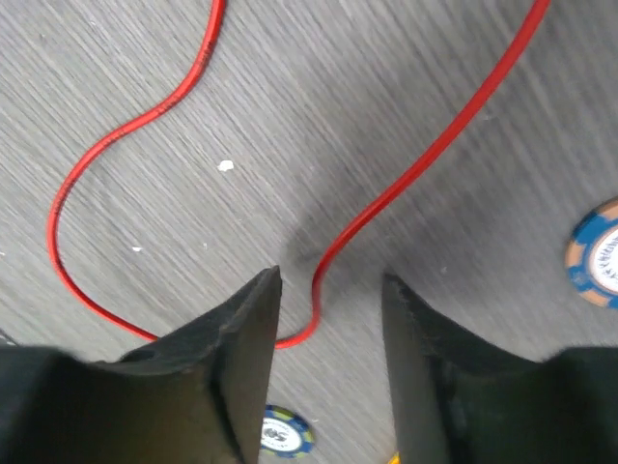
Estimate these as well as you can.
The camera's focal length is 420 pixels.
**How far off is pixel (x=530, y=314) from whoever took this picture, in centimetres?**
14.0 centimetres

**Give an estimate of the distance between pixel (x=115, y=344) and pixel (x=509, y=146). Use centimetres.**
20.5 centimetres

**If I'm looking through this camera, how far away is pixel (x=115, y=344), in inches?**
8.6 inches

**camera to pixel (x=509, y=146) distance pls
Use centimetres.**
11.4 centimetres

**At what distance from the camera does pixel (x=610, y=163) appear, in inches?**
4.3 inches

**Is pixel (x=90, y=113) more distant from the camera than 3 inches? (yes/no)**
yes

